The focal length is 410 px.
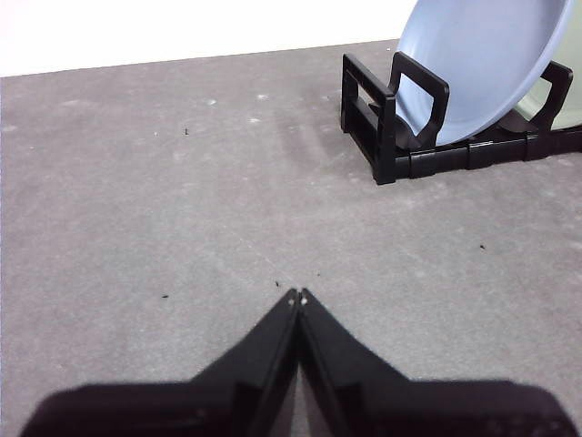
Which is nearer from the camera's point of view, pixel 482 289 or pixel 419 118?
pixel 482 289

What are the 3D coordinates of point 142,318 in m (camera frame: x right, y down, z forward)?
(-0.095, 0.060, 0.252)

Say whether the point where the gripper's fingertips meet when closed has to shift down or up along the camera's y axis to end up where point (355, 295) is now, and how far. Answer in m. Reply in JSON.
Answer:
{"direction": "down", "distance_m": 0.021}

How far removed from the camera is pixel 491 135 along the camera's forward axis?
374 mm

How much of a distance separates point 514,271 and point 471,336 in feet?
0.214

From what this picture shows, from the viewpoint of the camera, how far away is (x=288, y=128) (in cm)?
45.3

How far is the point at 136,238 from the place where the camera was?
31.3 cm

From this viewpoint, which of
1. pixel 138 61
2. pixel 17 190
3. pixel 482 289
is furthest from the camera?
pixel 138 61

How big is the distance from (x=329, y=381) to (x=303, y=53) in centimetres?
66.4

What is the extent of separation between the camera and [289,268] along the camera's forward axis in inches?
11.07

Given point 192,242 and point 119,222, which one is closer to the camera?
point 192,242

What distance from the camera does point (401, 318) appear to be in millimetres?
244

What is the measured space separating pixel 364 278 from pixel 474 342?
7.5 cm

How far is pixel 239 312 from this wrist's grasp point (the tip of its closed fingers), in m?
0.129

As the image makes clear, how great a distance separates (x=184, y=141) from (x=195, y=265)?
0.640ft

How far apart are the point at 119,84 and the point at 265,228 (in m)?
0.404

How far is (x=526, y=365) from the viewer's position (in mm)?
216

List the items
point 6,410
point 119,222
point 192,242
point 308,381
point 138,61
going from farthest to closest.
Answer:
point 138,61 > point 119,222 > point 192,242 > point 6,410 > point 308,381

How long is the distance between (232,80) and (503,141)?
0.371 metres

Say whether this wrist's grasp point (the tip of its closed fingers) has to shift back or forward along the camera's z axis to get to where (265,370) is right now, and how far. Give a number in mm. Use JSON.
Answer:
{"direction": "back", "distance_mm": 51}

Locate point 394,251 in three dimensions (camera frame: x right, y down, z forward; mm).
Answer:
(68, 23, 290)

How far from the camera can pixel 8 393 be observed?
0.216 meters

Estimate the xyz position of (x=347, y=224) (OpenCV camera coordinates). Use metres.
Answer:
(0.038, 0.004, 0.316)

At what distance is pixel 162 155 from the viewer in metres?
0.415

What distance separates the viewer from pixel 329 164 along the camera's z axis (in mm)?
389

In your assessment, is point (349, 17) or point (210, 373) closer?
point (210, 373)

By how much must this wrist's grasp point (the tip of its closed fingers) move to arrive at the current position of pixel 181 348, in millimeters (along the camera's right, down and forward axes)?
(-66, 46, 102)
